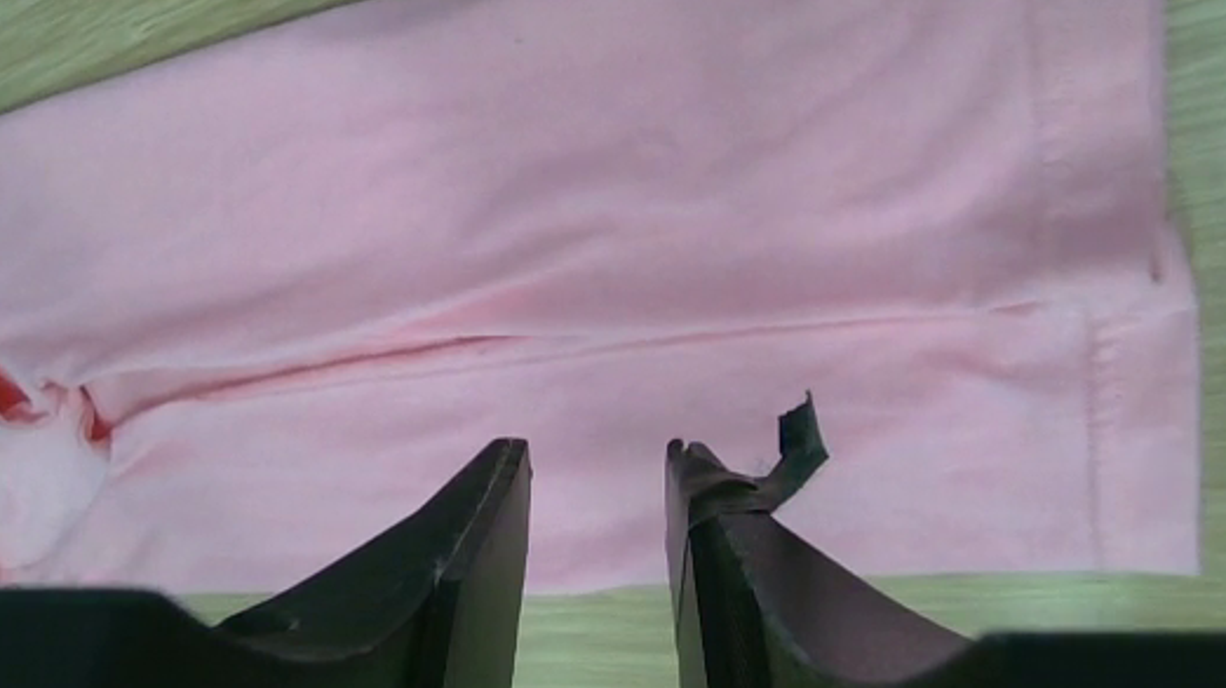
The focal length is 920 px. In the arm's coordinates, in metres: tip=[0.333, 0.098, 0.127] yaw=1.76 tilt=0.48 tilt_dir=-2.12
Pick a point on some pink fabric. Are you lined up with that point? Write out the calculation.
Pink fabric: at (820, 132)
Where the gripper would land: (758, 199)
Offset right in the image ≈ 0.013 m
Offset up in the image ≈ 0.020 m
Image right, in the arm's axes = (cos(yaw), sin(yaw)) = (cos(1.76), sin(1.76)) = (-0.188, 0.982)
Image up, in the arm's axes = (-sin(yaw), cos(yaw)) = (-0.982, -0.188)
Move = offset right · image right + offset up · image up = 0.013 · (-0.188, 0.982) + 0.020 · (-0.982, -0.188) = (-0.022, 0.009) m
Goal = tip + move = (0.333, 0.098) + (-0.022, 0.009) = (0.311, 0.107) m
Distance to move = √((-0.022)² + 0.009²) = 0.024 m
Lined up (within 0.02 m)? 0.024 ≥ 0.02, so no
